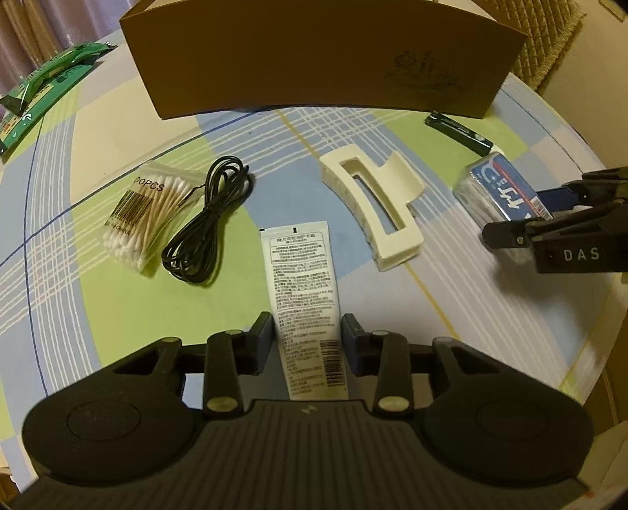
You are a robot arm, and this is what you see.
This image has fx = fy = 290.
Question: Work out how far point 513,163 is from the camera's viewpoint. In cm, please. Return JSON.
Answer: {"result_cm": 23.0}

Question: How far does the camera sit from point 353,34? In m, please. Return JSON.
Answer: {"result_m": 0.176}

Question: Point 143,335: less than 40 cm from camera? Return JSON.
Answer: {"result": true}

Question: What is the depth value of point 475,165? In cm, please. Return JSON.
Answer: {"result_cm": 18.8}

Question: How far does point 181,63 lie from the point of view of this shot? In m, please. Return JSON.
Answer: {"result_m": 0.186}

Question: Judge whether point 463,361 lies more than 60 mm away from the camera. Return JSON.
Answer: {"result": true}

